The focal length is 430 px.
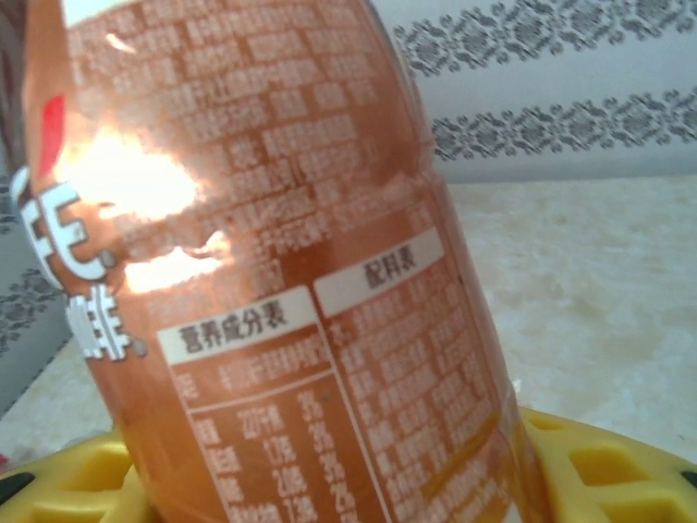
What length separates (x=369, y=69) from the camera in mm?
64

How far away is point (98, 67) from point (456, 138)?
616 mm

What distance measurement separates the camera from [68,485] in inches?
2.59

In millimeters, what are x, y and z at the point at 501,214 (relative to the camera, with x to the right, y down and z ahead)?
(209, -71, 585)

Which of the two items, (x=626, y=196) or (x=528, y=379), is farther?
(x=626, y=196)

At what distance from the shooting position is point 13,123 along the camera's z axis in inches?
2.33

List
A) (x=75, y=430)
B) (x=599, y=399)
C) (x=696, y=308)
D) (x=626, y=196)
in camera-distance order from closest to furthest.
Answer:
(x=599, y=399), (x=696, y=308), (x=626, y=196), (x=75, y=430)

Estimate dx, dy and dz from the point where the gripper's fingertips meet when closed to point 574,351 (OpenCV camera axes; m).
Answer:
(0.223, 0.049, 0.328)

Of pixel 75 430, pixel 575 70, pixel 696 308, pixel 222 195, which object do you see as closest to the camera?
pixel 222 195

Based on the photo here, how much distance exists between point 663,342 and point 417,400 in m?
0.45

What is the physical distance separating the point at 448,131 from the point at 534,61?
0.468 feet

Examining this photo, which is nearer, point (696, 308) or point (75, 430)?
point (696, 308)

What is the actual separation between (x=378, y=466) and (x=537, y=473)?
32 millimetres

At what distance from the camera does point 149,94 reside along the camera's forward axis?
0.06m

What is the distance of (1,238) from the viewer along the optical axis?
69.2cm

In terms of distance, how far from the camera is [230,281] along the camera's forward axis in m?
0.05

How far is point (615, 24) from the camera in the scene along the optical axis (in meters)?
0.46

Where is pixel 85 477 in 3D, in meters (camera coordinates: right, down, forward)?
(-0.044, 0.035, 0.070)

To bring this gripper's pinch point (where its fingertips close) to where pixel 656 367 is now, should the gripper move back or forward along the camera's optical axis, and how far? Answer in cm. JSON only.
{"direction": "forward", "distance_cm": 29.3}

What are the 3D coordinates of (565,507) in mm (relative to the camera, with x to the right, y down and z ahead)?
(31, 35, 61)

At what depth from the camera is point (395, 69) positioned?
0.07m

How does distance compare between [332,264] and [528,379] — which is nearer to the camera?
[332,264]

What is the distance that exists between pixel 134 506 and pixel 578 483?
0.209ft

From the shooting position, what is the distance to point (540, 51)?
1.636ft

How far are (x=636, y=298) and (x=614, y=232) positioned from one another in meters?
0.10

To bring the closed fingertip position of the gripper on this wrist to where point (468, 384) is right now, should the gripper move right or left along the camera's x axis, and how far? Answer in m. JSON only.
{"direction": "right", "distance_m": 0.018}

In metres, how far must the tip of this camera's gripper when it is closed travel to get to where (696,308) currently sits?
0.46
